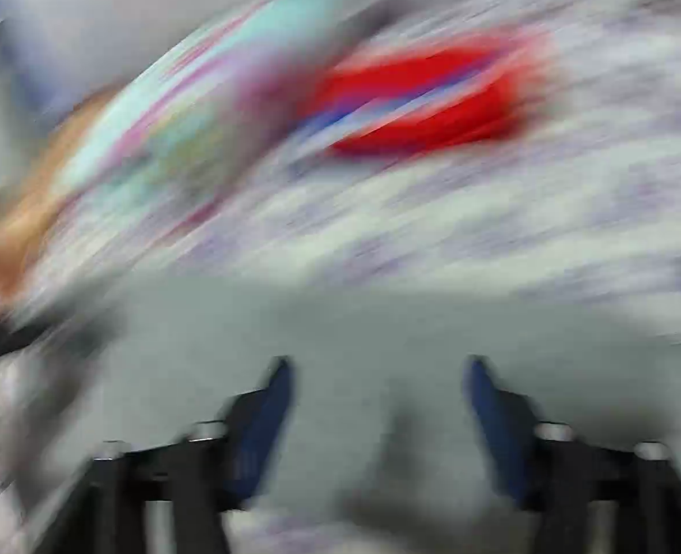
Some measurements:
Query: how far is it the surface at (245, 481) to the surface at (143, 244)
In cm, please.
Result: 33.6 cm
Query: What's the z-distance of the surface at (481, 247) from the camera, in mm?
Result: 218 mm
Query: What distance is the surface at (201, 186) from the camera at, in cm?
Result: 31.2 cm
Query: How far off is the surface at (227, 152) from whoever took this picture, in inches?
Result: 13.0 in
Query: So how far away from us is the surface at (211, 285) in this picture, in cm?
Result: 27.6 cm
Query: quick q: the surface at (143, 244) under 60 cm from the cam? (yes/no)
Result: yes
